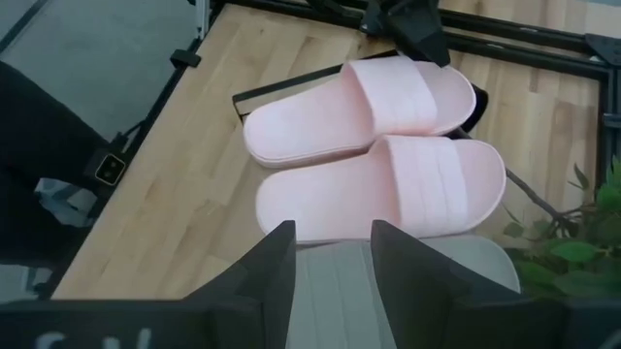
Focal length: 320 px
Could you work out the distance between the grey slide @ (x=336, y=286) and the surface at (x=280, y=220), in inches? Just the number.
3.3
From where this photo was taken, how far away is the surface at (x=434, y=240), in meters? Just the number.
0.291
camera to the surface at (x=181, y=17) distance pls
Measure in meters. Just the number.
1.851
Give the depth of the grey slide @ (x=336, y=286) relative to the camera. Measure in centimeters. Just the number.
25.2
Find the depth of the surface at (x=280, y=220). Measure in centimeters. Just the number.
30.3
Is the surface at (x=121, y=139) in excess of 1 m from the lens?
No.
